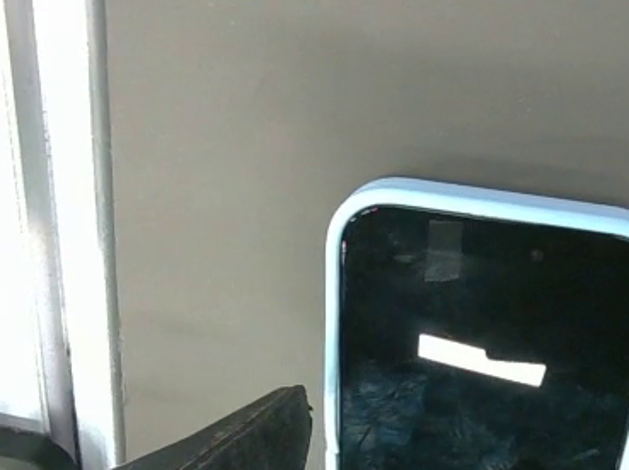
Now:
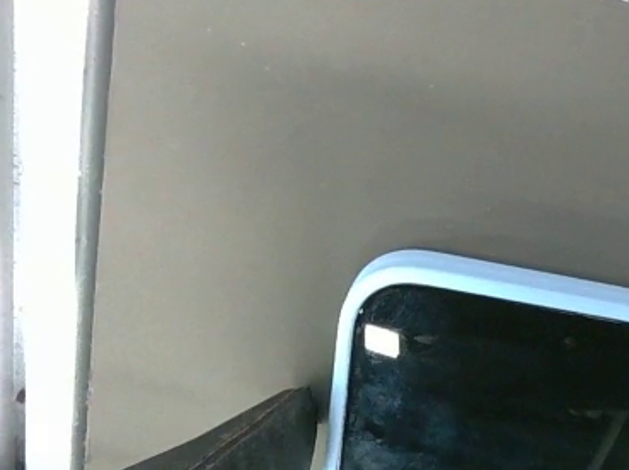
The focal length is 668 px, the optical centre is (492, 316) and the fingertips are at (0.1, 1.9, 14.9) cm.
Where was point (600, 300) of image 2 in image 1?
[565, 212]
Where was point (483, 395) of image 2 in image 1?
[462, 312]
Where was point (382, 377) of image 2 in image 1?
[369, 296]
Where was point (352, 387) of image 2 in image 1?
[342, 306]
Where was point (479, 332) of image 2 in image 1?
[454, 249]
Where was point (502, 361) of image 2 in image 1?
[478, 277]
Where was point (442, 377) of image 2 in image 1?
[423, 295]
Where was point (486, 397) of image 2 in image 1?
[465, 314]
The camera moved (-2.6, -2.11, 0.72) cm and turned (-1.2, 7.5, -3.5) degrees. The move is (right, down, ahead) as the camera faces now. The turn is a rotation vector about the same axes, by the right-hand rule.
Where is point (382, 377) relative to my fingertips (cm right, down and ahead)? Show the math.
Same point in image 1: (369, 296)
Lens distortion: small
Corrected for the turn = (369, 296) rotated by (1.2, -7.5, 3.5) degrees = (278, 271)
Disparity in y = 271 − 377 = -106 px
Pixels from centre = 271 − 316 = -45 px
Depth = (focal length × move down − pixels from centre × move ahead) / disparity = (668 × (-2.11) − (-45) × 0.72) / (-106) = (-1409.48 − (-32.4)) / (-106) = -1377.08 / (-106) = 13.0 cm
Right of the camera = (x − centre x) × depth / focal length = (382 − 492) × 13.0 / 668 = -2.1 cm
Down from the camera = (y − centre y) × depth / focal length = (377 − 316) × 13.0 / 668 = 1.2 cm
From the fingertips = (right, down, depth) − fingertips = (-2.1, 1.2, 13.0) − (0.1, 1.9, 14.9) = (-2.2, -0.7, -1.9) cm
Between the fingers? no
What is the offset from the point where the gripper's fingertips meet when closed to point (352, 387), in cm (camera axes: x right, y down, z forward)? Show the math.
Same point in image 1: (342, 306)
Lens distortion: small
Corrected for the turn = (342, 306) rotated by (1.2, -7.5, 3.5) degrees = (248, 279)
Disparity in y = 279 − 387 = -108 px
Pixels from centre = 279 − 316 = -37 px
Depth = (focal length × move down − pixels from centre × move ahead) / disparity = (668 × (-2.11) − (-37) × 0.72) / (-108) = (-1409.48 − (-26.64)) / (-108) = -1382.84 / (-108) = 12.8 cm
Right of the camera = (x − centre x) × depth / focal length = (352 − 492) × 12.8 / 668 = -2.7 cm
Down from the camera = (y − centre y) × depth / focal length = (387 − 316) × 12.8 / 668 = 1.4 cm
From the fingertips = (right, down, depth) − fingertips = (-2.7, 1.4, 12.8) − (0.1, 1.9, 14.9) = (-2.8, -0.5, -2.1) cm
Between the fingers? no
